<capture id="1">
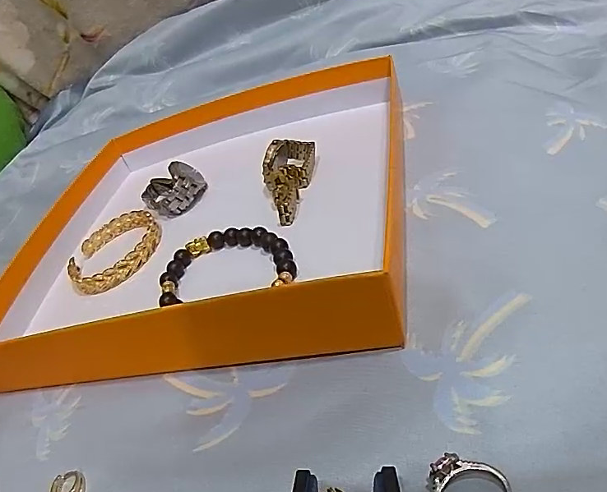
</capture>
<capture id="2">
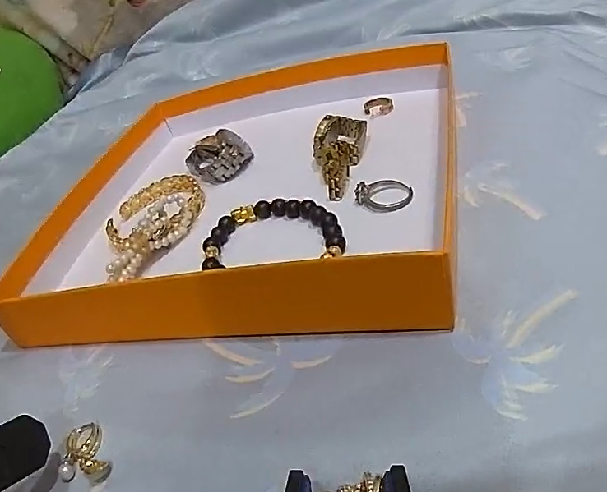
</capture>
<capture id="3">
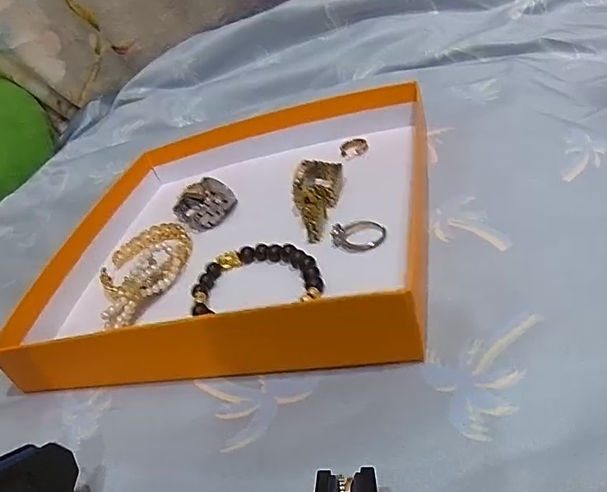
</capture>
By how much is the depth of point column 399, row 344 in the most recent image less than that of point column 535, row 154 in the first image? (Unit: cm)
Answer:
6.1 centimetres
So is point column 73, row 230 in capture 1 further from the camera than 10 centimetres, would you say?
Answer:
yes
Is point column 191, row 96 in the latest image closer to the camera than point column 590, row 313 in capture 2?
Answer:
no
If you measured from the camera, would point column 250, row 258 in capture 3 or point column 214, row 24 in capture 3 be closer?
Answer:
point column 250, row 258 in capture 3
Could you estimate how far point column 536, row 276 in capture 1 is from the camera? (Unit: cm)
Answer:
15.9 centimetres
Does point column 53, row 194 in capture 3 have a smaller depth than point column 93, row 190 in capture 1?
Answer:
no
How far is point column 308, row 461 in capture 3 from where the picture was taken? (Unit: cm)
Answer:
14.5 centimetres
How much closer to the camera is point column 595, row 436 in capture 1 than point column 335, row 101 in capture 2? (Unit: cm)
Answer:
21.8 centimetres
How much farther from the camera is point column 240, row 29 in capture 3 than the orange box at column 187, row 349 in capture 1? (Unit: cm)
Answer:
33.1 centimetres
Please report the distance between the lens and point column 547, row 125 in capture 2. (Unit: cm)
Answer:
23.9 centimetres
